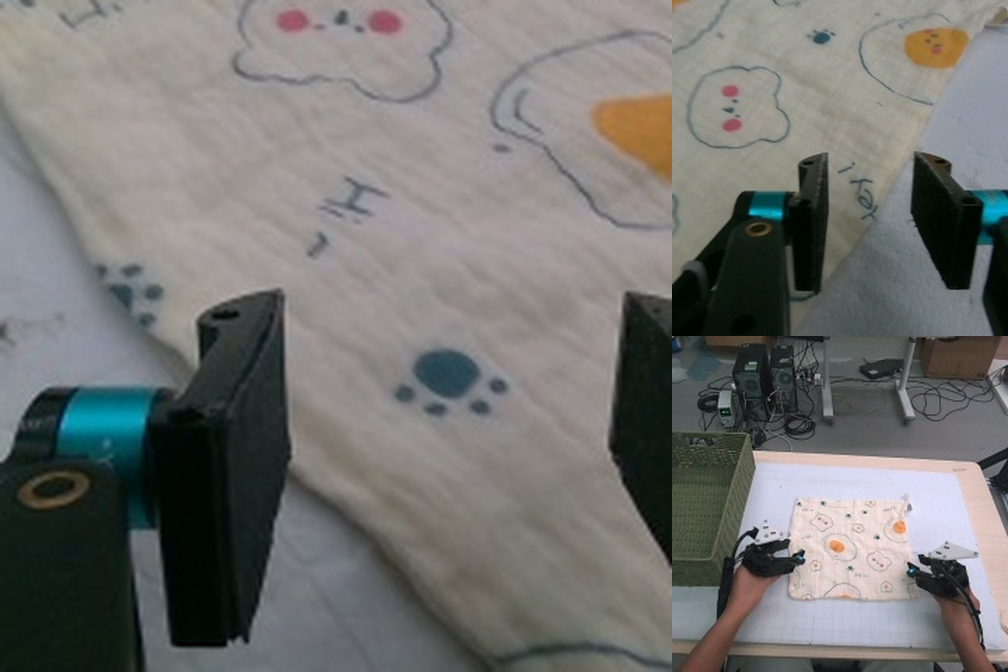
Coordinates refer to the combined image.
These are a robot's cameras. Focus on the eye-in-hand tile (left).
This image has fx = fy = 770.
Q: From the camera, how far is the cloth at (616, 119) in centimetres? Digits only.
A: 17.8
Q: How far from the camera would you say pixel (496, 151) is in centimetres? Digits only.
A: 17.0
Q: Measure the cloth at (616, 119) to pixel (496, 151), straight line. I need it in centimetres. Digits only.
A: 3.3
